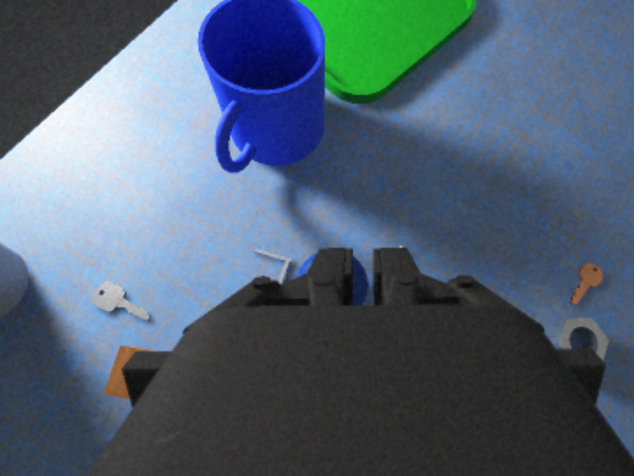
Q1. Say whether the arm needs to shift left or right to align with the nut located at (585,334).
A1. Right.

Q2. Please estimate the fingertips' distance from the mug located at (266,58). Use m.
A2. About 0.303 m.

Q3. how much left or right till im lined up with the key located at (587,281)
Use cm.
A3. 20.2 cm to the right.

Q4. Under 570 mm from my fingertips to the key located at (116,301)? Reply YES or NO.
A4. YES.

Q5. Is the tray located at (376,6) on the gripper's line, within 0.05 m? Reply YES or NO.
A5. NO.

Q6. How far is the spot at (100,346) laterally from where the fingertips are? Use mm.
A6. 203 mm to the left.

